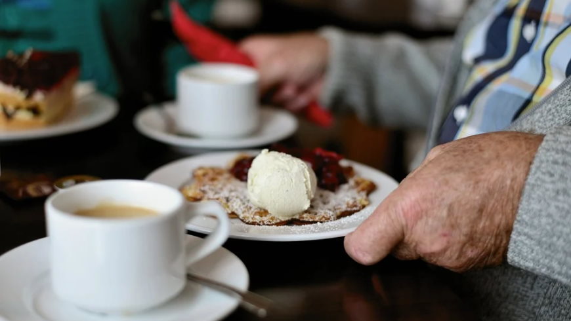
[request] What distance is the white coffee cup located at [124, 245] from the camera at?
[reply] 57.8 centimeters
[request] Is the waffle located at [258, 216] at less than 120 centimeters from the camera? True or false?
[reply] True
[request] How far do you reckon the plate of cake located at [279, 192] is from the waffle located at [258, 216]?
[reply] 2.4 centimeters
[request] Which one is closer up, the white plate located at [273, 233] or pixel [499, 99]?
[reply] The white plate located at [273, 233]
